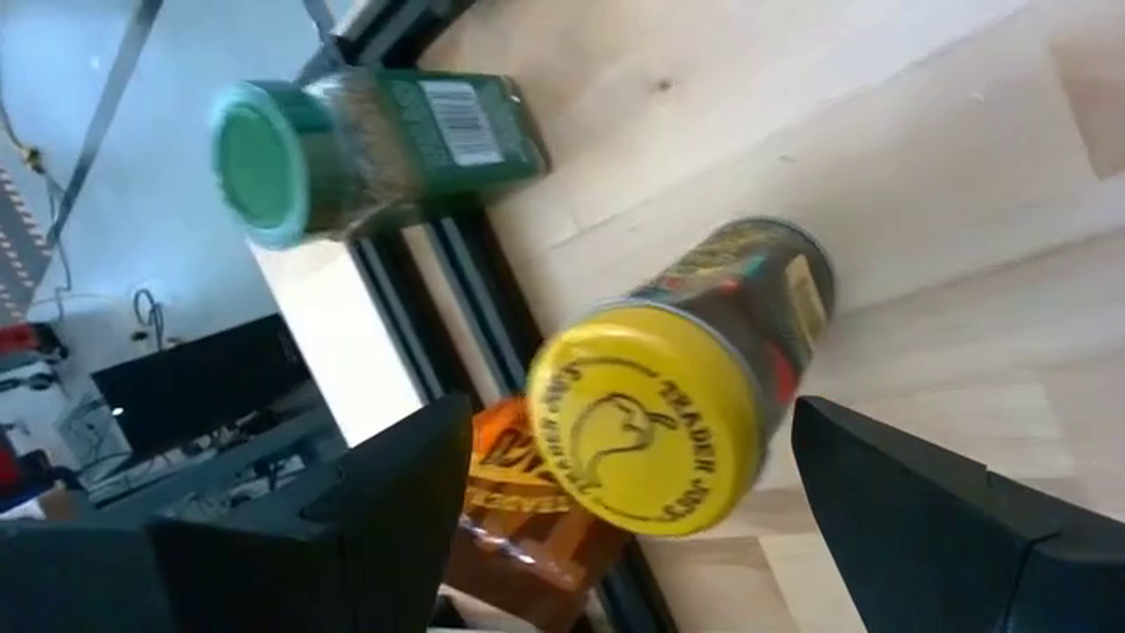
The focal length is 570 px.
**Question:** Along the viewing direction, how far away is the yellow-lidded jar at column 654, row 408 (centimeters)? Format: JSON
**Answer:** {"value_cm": 9.8}

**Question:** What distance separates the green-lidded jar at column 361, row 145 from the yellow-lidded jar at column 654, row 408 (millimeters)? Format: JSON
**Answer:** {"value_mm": 112}

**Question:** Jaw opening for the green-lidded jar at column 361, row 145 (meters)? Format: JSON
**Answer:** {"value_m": 0.045}

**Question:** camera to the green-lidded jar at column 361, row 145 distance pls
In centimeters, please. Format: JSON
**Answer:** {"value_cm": 15.6}

